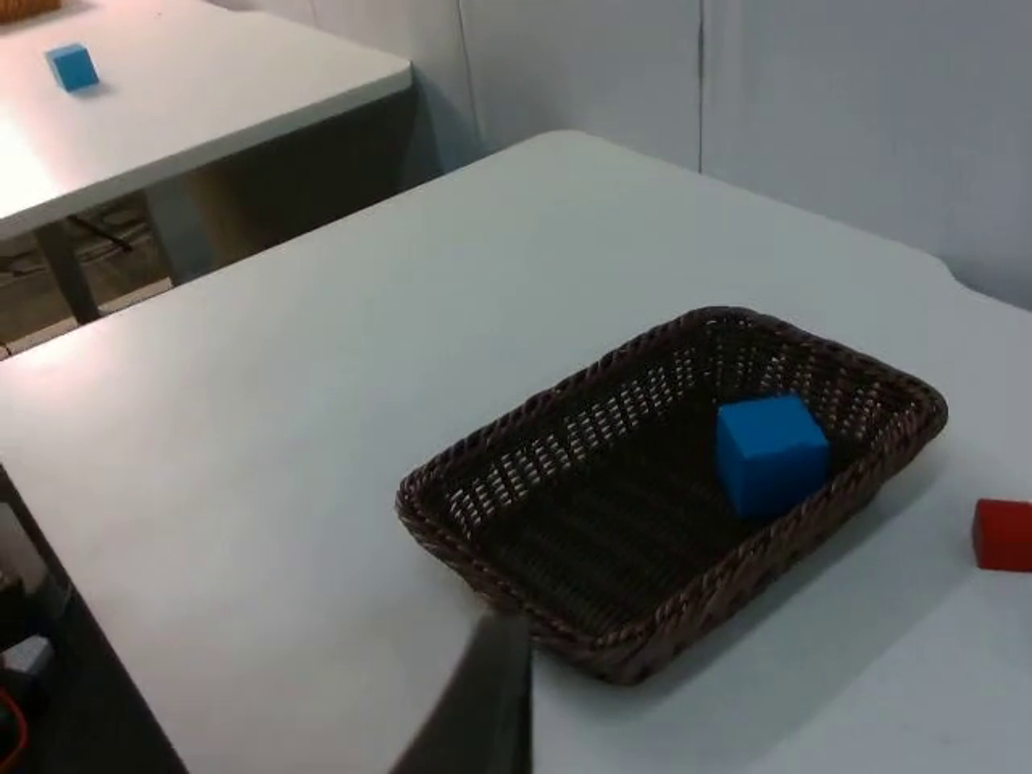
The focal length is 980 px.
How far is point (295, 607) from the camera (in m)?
0.59
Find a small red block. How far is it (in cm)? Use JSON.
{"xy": [1003, 534], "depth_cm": 54.6}
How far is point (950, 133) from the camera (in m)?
0.77
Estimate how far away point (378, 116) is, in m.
1.47
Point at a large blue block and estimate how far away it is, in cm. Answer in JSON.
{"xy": [773, 453], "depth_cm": 55.9}
